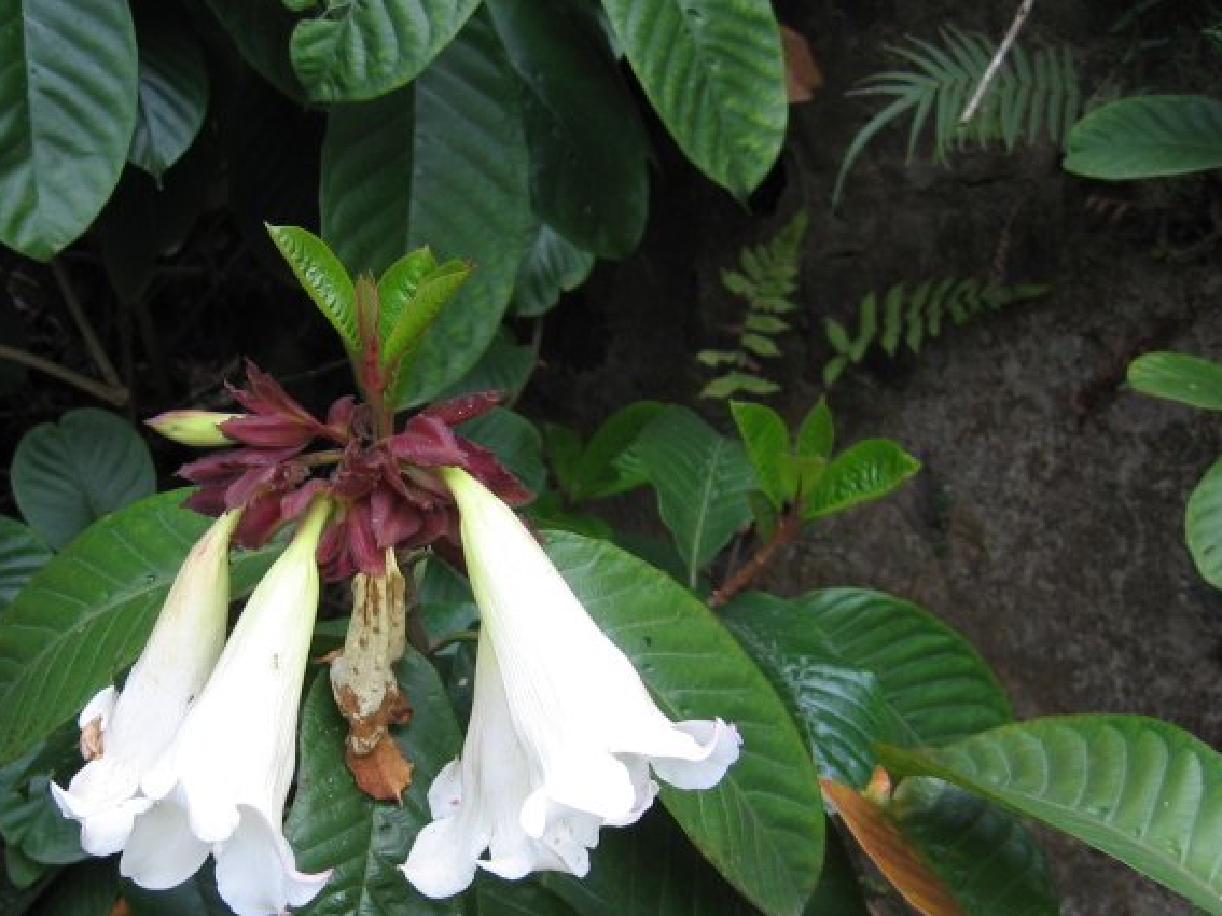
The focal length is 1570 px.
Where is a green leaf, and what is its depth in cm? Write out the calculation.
Pixel: (727, 688)
Edge pixels: (598, 542), (809, 891)
Span in the image = sqrt((809 - 598)**2 + (891 - 542)**2) = 408 px
Actual span ~ 12.3 cm
Depth = focal length * actual span / span in the image = 1570 * 12.3 / 408 = 47.3 cm
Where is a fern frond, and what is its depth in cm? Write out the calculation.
Pixel: (951, 87)
Edge pixels: (852, 93), (1076, 82)
Span in the image = sqrt((1076 - 852)**2 + (93 - 82)**2) = 224 px
Actual span ~ 10.9 cm
Depth = focal length * actual span / span in the image = 1570 * 10.9 / 224 = 76.4 cm
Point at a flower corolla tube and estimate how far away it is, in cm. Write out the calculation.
Pixel: (546, 723)
Edge pixels: (494, 494), (559, 869)
Span in the image = sqrt((559 - 494)**2 + (869 - 494)**2) = 381 px
Actual span ~ 10.0 cm
Depth = focal length * actual span / span in the image = 1570 * 10.0 / 381 = 41.2 cm
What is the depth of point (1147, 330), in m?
0.762
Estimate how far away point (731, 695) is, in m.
0.470
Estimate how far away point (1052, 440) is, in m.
0.809
